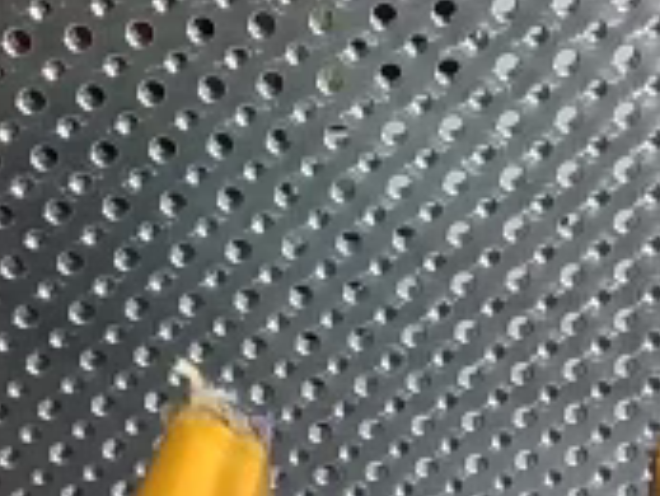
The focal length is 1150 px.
1. Please tell me the depth of the spot at (593, 28) as seen from the camera. Measure in inches. Round it. Don't use digits.
fifteen inches
2. Guess how far the spot at (505, 104) is from the lens. Measure in inches. Round it. Don't use digits.
fifteen inches
3. Which is further off, the spot at (639, 24) or the spot at (433, 463)?
the spot at (433, 463)
4. Estimate how far from the lens the spot at (570, 299) is. Measure in inches. Round it. Don't use digits.
sixteen inches
5. Compute the depth of the spot at (47, 135) in camera coordinates. Measure in inches. Round it. Don't use digits.
sixteen inches
6. At what distance from the camera does the spot at (13, 85) appear? Measure in inches. Round it. Don't use digits.
sixteen inches
7. Measure the straight-line distance from the spot at (433, 463) to the spot at (13, 85). Measure in inches. Round it. Don't use digits.
eight inches
